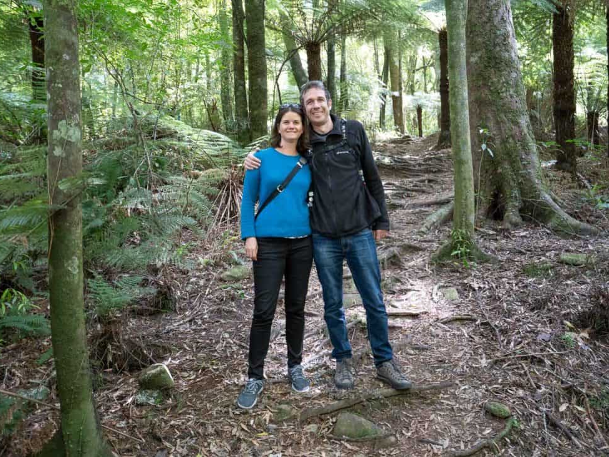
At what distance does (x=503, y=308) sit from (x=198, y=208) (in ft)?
8.97

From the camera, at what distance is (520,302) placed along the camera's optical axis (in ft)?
12.9

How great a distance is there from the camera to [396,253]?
17.3ft

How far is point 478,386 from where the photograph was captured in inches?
119

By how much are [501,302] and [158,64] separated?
16.7 ft

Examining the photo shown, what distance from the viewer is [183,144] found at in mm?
4323

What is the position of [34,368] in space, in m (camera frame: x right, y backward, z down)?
(-1.93, -3.18, 1.00)

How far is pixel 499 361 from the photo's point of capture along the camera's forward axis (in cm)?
325

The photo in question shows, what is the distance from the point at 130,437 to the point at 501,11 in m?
6.45

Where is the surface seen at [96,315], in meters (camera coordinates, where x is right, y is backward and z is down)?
(-1.56, -3.32, 0.65)

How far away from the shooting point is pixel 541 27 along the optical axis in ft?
34.2

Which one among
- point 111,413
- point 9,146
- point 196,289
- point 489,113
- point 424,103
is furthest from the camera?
point 424,103

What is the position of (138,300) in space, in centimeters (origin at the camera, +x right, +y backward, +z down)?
(-160, -430, 70)

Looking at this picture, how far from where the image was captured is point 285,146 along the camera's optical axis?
118 inches

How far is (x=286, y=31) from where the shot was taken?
1070cm

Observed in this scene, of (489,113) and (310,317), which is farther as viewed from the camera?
(489,113)

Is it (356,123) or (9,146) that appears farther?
(9,146)

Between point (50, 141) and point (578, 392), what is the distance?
3.35m

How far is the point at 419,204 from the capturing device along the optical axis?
281 inches

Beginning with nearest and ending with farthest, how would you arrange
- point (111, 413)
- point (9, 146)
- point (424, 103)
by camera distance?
1. point (111, 413)
2. point (9, 146)
3. point (424, 103)

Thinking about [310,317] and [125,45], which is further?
[125,45]

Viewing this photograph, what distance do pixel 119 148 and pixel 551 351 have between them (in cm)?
472

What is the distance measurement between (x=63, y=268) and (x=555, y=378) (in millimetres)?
3068
